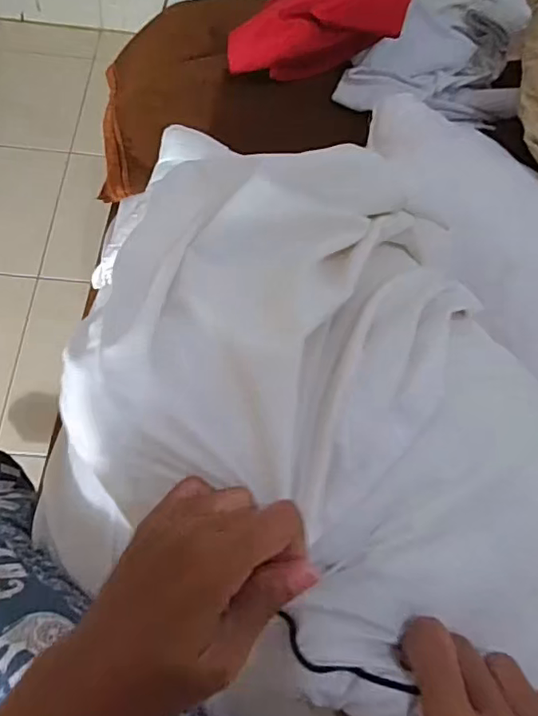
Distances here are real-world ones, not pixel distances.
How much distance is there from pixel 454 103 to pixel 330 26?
0.206 m

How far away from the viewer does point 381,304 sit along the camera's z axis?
0.363m

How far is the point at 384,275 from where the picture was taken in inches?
15.76

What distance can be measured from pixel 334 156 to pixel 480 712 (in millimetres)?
361

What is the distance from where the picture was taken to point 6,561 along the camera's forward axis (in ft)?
1.690

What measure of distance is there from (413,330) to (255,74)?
1.827 ft

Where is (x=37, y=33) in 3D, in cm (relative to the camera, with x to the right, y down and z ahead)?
(-73.1, -103.2, 157.3)

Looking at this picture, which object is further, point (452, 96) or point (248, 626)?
point (452, 96)

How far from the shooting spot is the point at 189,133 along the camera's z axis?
61.8cm

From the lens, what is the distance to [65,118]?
57.56 inches

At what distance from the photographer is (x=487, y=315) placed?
0.564 m

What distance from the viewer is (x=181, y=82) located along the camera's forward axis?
768 millimetres

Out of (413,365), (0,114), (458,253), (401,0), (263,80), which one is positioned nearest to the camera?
(413,365)

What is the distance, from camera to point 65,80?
1.522 meters

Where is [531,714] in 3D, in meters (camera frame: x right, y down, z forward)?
(0.110, 0.149, 0.281)

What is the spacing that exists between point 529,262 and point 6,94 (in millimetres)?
1501

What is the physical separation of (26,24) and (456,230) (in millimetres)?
1678

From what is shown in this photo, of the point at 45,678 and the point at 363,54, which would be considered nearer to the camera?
the point at 45,678

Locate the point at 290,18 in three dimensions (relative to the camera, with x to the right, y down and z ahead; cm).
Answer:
(2.9, -44.2, 67.7)

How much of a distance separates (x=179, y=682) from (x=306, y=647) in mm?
72

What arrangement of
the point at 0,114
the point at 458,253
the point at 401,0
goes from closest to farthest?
1. the point at 458,253
2. the point at 401,0
3. the point at 0,114

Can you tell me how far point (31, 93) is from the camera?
1.485 metres

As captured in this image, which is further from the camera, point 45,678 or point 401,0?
point 401,0
